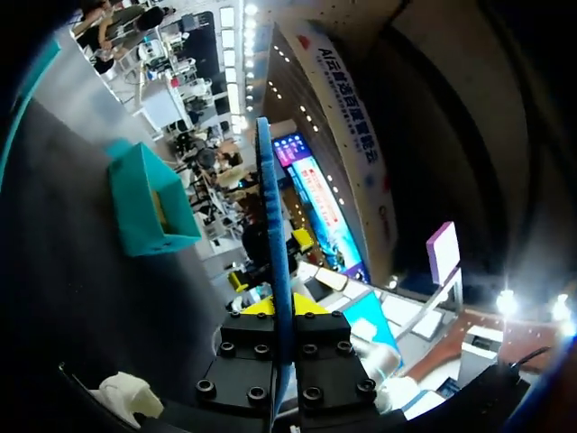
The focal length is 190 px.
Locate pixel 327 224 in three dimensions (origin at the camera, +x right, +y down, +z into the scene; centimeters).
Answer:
(141.0, 10.9, 649.6)

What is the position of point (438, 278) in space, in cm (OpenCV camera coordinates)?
(189.5, 71.5, 174.6)

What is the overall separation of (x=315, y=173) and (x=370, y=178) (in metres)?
2.12

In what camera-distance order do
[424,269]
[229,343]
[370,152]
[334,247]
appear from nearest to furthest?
[229,343] → [424,269] → [370,152] → [334,247]

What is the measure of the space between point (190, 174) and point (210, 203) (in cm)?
64.9

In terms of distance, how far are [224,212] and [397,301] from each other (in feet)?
13.38

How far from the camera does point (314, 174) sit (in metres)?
6.53

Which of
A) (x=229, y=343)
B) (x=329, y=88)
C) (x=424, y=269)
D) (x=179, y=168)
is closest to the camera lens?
(x=229, y=343)

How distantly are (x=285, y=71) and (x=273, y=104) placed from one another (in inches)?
56.21

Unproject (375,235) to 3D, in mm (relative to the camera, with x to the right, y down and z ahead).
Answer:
(2637, 443, 5245)

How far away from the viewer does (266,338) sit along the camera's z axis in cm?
6.9

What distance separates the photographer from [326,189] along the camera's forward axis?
21.430ft

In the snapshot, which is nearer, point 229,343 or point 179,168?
point 229,343

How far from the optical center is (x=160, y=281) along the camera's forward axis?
0.48 m

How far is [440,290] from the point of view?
1808 millimetres

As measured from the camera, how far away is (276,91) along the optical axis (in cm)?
579.6

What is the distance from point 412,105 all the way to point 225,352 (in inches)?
170.43

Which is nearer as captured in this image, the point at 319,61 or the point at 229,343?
the point at 229,343

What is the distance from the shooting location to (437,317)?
2130 millimetres

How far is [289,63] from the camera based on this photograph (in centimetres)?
453.4

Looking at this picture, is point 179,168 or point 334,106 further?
point 334,106

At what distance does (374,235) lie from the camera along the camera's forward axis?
17.203 feet

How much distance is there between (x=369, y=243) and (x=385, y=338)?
4130 mm
